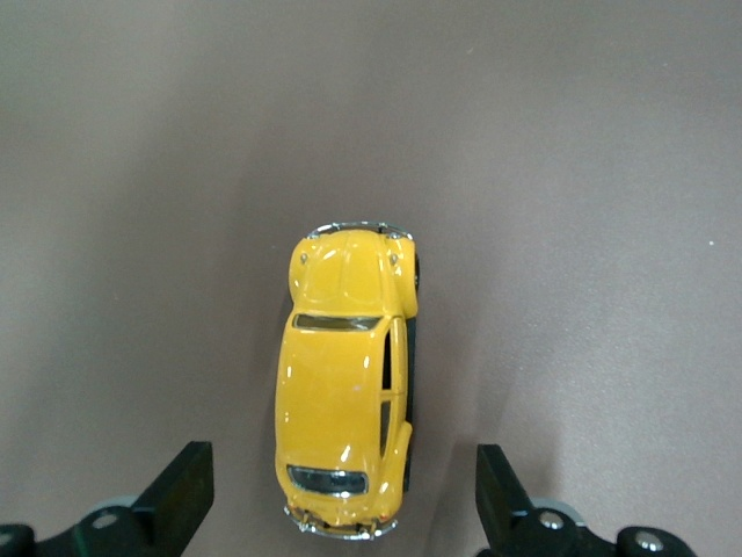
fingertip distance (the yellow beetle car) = 4.6 cm.
